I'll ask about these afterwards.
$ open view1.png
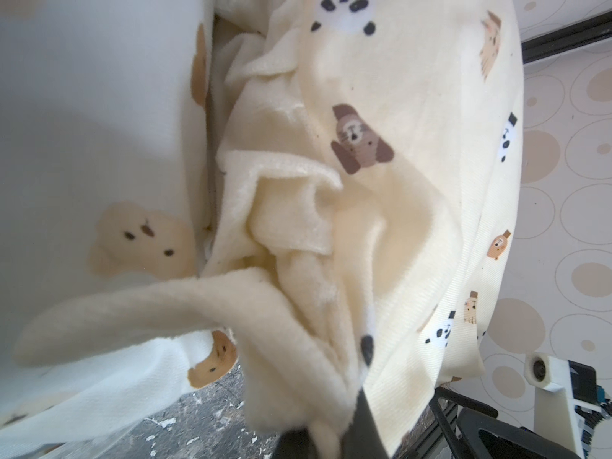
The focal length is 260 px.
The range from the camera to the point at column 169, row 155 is 9.2 centimeters.
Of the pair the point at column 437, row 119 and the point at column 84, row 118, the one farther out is the point at column 437, row 119.
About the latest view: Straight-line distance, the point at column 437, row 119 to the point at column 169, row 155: 11.1 centimeters.
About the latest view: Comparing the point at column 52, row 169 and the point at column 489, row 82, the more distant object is the point at column 489, row 82.
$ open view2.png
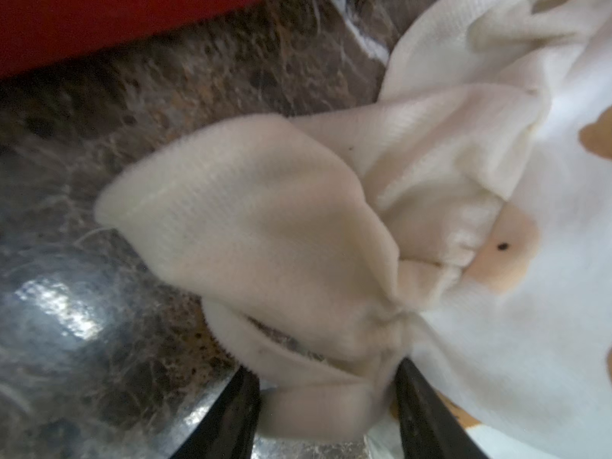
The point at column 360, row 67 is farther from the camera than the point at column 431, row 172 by 2.3 centimeters.
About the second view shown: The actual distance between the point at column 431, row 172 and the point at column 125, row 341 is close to 11.7 centimeters.
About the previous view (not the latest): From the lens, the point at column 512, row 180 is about 21.2 centimeters away.
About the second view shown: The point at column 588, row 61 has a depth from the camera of 8.1 centimeters.
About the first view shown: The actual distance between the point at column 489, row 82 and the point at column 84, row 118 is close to 19.2 centimeters.
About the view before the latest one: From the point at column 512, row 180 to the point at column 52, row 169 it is 28.7 centimeters.
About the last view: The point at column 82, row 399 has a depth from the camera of 8.8 centimeters.
